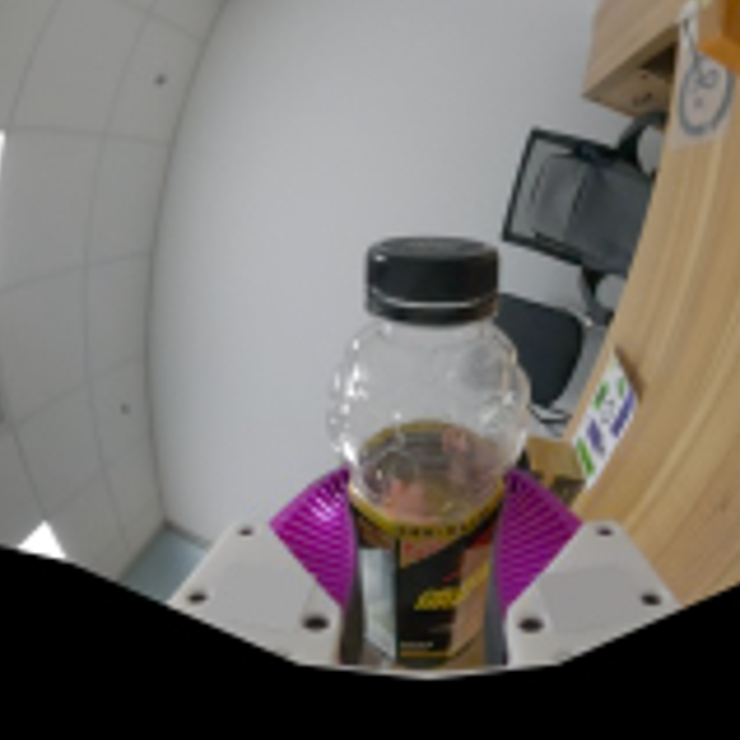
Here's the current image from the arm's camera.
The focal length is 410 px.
- The curved light wooden tabletop located at (737,258) or the black office chair located at (584,202), farther from camera?
- the black office chair
- In this image, which is closer: pixel (141,230) or pixel (514,169)?
- pixel (514,169)
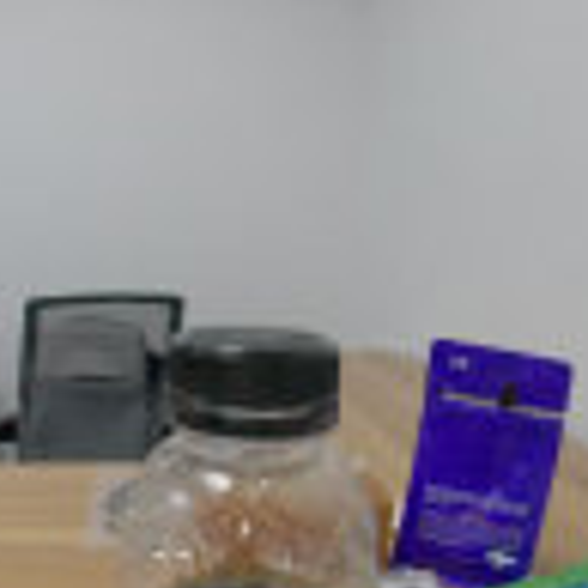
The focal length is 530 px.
- Pixel (136,93) or pixel (518,524), farther from camera?
- pixel (136,93)
- In this image, which is closer: the blue box located at (487,451) or pixel (518,136)?
- the blue box located at (487,451)
